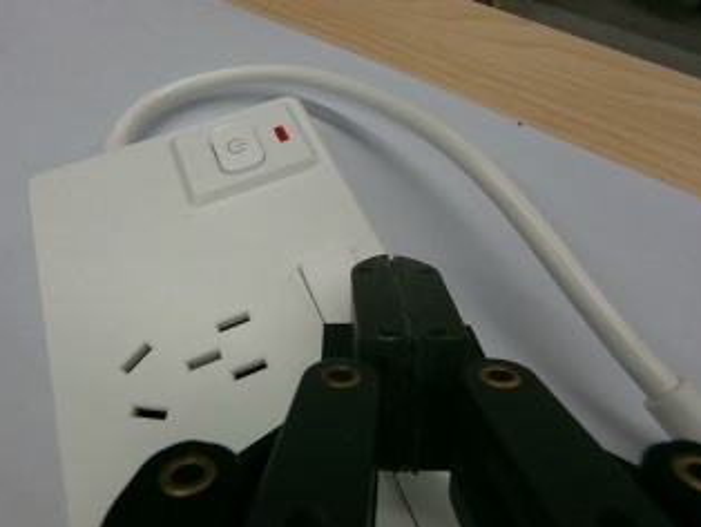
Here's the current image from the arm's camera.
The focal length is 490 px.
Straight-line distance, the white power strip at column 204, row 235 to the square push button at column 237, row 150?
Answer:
roughly 28 mm
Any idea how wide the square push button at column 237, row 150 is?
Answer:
Approximately 13 mm.
